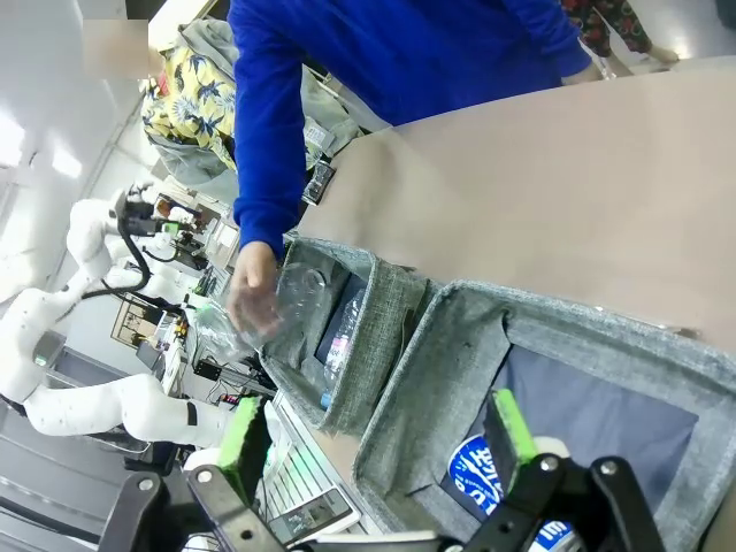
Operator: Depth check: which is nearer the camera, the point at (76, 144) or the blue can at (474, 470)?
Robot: The blue can at (474, 470)
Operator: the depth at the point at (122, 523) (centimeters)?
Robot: 7.4 cm
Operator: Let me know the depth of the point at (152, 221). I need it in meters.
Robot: 0.907 m
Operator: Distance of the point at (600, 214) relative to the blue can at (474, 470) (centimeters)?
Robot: 26.7 cm
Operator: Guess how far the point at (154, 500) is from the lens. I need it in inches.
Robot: 3.4 in
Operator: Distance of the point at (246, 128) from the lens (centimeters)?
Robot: 66.6 cm
